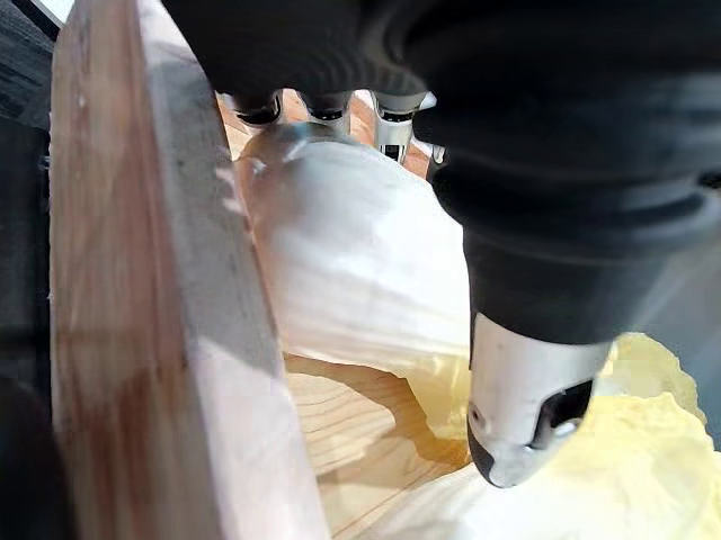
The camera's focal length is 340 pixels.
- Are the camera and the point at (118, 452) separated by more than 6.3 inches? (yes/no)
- no
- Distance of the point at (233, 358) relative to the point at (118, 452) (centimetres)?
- 3.6 centimetres
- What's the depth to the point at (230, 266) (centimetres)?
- 6.4 centimetres
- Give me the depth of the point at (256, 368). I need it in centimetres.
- 6.1 centimetres
